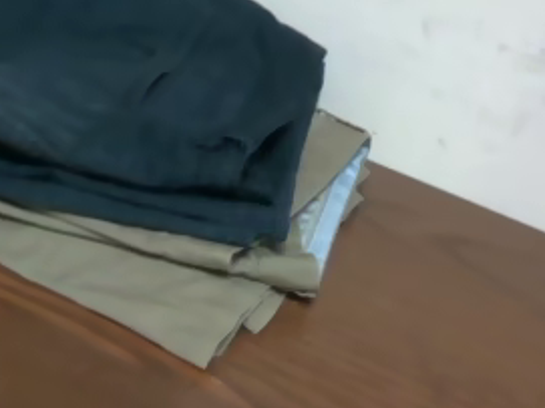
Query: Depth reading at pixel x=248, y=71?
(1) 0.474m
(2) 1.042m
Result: (1)
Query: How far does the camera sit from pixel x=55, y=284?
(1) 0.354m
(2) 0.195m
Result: (1)
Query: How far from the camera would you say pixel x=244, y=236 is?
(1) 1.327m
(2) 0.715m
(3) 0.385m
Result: (3)
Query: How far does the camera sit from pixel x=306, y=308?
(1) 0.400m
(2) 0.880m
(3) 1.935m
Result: (1)
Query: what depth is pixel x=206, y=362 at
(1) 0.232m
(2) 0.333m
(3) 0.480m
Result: (2)
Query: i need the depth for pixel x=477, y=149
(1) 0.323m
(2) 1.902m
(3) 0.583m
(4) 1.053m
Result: (3)
